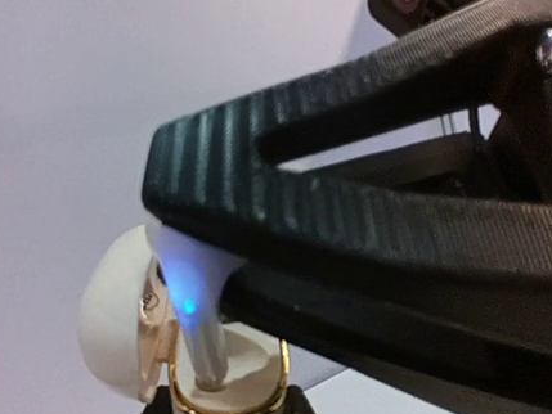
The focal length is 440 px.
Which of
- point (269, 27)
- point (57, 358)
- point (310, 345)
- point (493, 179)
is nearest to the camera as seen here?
point (310, 345)

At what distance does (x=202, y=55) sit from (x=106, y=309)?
23.72 inches

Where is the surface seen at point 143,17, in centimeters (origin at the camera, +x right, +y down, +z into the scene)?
(-18.5, -27.0, 56.3)

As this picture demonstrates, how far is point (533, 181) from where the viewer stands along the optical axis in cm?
8.2

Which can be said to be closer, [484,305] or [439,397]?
[484,305]

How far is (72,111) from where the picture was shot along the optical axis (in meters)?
0.52

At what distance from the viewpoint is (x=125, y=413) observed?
55.8cm

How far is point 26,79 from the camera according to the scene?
18.95 inches

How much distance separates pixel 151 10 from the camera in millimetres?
570

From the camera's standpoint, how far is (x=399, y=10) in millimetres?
129

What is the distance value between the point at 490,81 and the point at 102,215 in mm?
546

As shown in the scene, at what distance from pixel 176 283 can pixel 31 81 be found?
0.55m

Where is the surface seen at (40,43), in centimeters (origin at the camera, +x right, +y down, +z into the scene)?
(-30.6, -21.4, 48.8)

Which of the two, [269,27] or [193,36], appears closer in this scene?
[193,36]

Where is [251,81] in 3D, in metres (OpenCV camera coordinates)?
(-0.036, -0.195, 0.663)

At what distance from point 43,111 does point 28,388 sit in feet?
1.22

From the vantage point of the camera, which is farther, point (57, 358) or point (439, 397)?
point (57, 358)

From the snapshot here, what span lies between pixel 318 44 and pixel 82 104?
0.42 m

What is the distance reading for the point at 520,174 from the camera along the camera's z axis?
86mm

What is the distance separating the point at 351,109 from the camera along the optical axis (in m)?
0.06

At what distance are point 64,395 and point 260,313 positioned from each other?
22.75 inches

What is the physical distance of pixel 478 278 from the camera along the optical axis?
0.136 ft

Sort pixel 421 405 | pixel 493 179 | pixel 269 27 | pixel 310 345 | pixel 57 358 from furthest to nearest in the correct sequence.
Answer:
pixel 269 27 > pixel 421 405 > pixel 57 358 > pixel 493 179 > pixel 310 345
